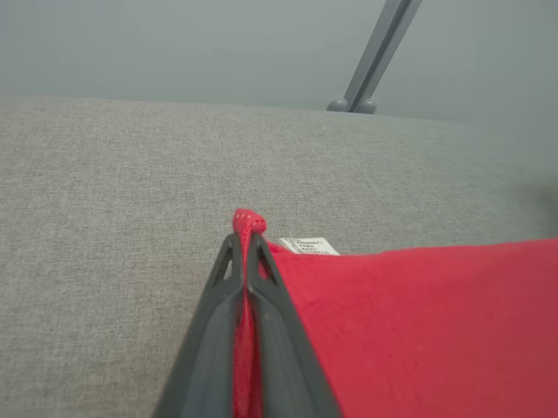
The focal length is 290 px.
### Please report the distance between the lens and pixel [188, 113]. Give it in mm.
Looks like 240 mm.

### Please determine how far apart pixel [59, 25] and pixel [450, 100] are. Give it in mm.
Approximately 759 mm.

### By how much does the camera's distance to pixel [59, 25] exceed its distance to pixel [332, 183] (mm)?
The gap is 176 mm.

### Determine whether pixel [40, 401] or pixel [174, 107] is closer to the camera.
That would be pixel [40, 401].

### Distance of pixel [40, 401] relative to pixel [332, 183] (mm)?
About 194 mm.

